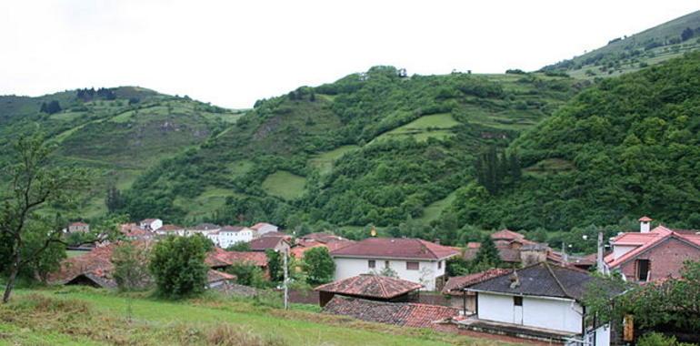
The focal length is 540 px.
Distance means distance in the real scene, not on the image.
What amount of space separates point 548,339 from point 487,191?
5333cm

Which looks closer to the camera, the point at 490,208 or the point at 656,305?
the point at 656,305

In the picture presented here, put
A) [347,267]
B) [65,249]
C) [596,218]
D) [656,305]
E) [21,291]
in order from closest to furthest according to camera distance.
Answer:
[656,305] → [21,291] → [65,249] → [347,267] → [596,218]

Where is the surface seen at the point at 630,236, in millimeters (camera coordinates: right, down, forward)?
(15343, 3456, 29500)

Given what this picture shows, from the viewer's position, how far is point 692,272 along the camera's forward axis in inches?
602

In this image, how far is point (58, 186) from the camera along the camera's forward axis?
16.0 meters

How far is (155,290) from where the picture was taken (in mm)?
20922

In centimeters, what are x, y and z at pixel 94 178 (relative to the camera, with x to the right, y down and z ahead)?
(-774, 15, 1631)

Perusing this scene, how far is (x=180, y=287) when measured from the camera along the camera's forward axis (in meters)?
20.1

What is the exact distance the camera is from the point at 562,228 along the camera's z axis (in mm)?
58938

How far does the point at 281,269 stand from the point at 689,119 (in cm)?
4974

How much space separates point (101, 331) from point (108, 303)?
7.40m

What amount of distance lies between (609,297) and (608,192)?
47.1 meters

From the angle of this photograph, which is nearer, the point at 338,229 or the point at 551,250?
the point at 551,250

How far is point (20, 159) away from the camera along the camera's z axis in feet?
52.2

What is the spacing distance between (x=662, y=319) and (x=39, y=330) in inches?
647

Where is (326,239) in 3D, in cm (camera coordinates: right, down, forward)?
(-252, 718, 5872)

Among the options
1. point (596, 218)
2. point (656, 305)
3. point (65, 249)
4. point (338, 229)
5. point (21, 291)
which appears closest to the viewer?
point (656, 305)

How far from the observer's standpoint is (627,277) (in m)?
25.2

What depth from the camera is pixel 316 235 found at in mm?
64500

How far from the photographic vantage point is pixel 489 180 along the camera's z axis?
6812cm

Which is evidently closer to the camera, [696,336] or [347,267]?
[696,336]

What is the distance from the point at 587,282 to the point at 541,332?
8.01 ft
